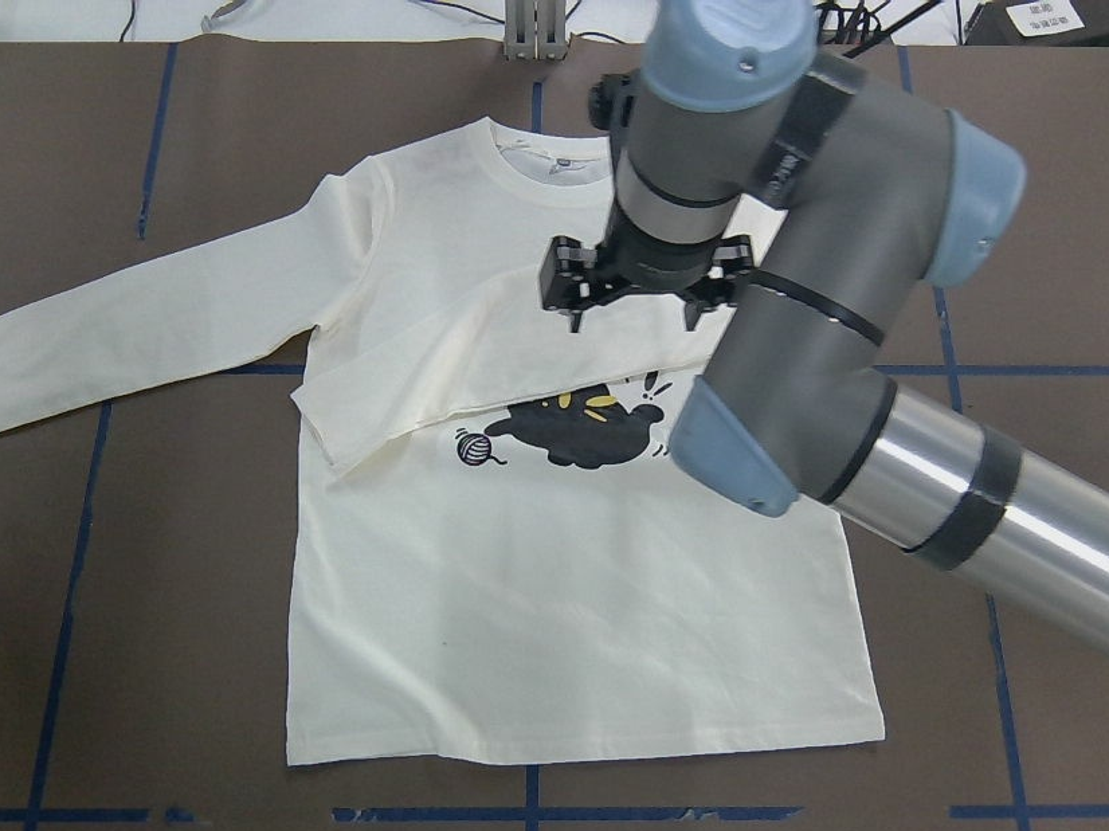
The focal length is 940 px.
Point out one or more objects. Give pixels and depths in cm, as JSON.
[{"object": "aluminium frame post", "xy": [535, 30], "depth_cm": 99.1}]
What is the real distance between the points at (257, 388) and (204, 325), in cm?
8.5
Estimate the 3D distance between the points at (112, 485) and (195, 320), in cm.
17.8
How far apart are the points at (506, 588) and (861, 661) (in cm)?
30.8
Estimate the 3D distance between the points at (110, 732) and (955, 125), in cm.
74.7
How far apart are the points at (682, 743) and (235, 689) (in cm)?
37.6
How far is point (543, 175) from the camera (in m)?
0.974
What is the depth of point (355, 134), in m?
0.991
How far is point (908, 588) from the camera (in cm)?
82.5
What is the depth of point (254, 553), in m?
0.830
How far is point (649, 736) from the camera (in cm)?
77.3
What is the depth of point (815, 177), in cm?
46.4
